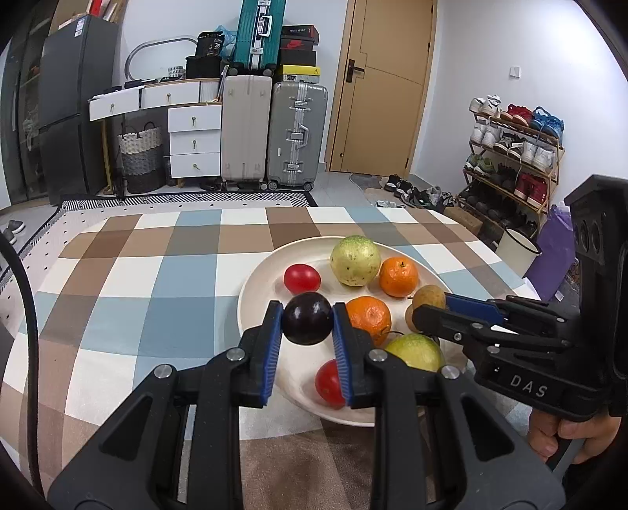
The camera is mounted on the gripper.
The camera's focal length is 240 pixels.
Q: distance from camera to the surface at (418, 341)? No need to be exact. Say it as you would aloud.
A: thirteen centimetres
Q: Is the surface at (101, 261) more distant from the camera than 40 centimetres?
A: no
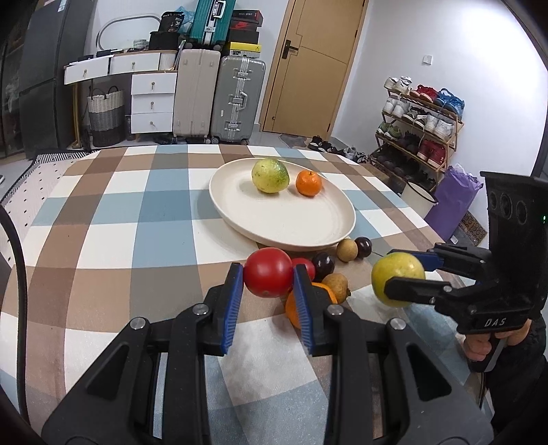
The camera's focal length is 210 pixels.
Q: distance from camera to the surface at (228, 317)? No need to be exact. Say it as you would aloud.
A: eight centimetres
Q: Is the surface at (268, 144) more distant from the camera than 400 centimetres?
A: no
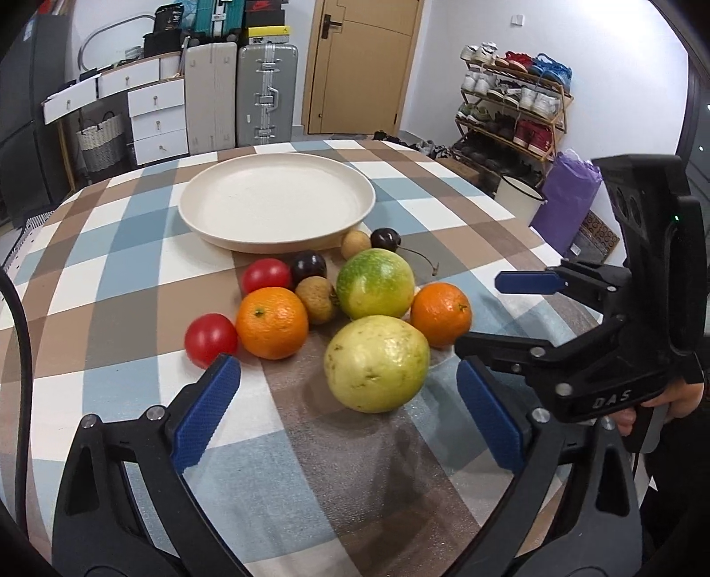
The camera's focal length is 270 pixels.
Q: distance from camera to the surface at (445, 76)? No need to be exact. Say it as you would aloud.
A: one hundred sixty centimetres
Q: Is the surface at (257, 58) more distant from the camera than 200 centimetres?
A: no
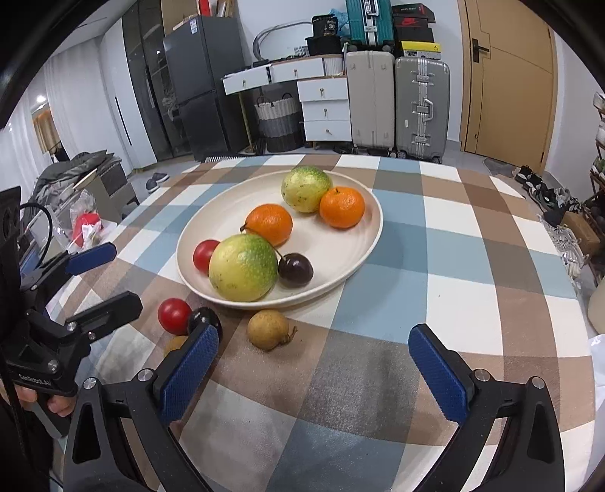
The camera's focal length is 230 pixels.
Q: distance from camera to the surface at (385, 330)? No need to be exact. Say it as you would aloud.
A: fifteen centimetres
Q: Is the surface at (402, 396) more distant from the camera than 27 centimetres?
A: no
